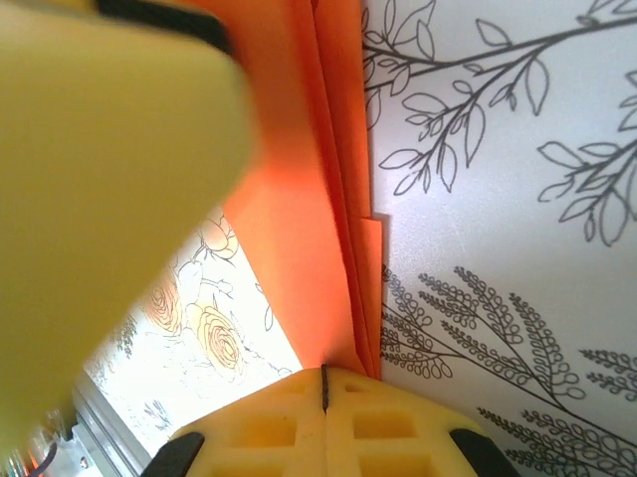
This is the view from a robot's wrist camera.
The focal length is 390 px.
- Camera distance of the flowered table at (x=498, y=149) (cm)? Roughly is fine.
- It's about 6 cm away.
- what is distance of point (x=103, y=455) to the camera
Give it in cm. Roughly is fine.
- It's about 29 cm away.
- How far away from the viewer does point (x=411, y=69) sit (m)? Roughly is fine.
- I'd estimate 0.06 m.
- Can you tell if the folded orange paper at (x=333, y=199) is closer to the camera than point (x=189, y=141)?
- No.
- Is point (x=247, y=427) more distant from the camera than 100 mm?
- No.
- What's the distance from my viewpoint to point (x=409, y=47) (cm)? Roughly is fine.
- Approximately 6 cm.
